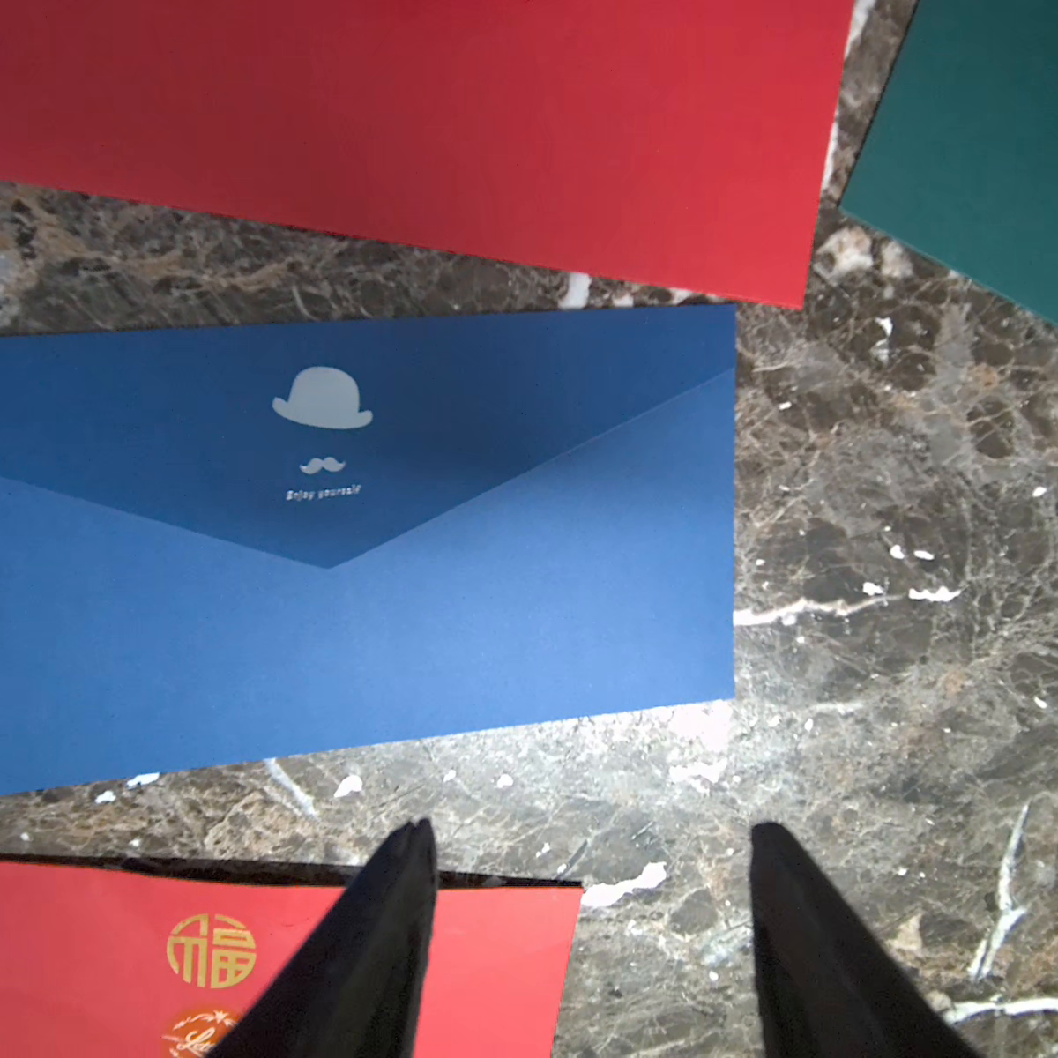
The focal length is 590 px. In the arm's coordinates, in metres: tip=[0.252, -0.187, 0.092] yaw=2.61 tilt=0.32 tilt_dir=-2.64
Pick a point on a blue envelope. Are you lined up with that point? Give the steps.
Blue envelope: at (295, 597)
Going straight down, the gripper lands at: (532, 643)
Offset right in the image ≈ -0.063 m
Offset up in the image ≈ 0.016 m
Image right, in the arm's axes = (cos(yaw), sin(yaw)) = (cos(2.61), sin(2.61)) = (-0.862, 0.507)
Image up, in the arm's axes = (-sin(yaw), cos(yaw)) = (-0.507, -0.862)
Move = offset right × image right + offset up × image up = -0.063 × (-0.862, 0.507) + 0.016 × (-0.507, -0.862) = (0.046, -0.046) m
Goal = tip + move = (0.252, -0.187) + (0.046, -0.046) = (0.298, -0.233) m
Distance to move = √(0.046² + (-0.046)²) = 0.065 m
Lined up (within 0.02 m)? 0.065 ≥ 0.02, so no
